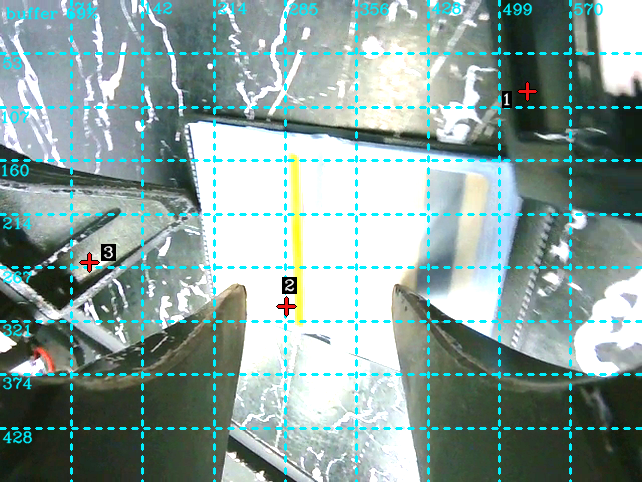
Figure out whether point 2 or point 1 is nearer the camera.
point 1
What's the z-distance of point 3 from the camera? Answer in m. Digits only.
0.188
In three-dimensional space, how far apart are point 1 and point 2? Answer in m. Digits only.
0.137
